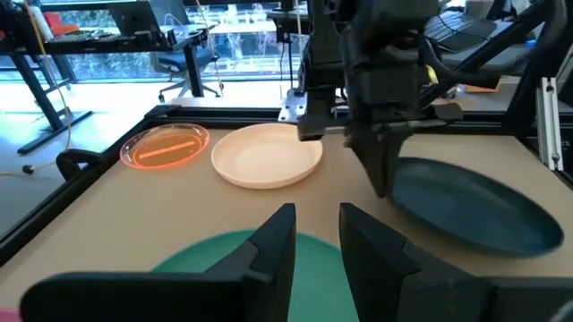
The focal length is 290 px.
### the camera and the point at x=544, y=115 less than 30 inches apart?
yes

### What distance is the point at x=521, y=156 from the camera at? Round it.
18 inches

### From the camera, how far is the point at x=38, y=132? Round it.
96 inches

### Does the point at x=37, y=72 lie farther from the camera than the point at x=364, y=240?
yes

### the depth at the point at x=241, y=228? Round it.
15 inches

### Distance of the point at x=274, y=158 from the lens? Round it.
19 inches

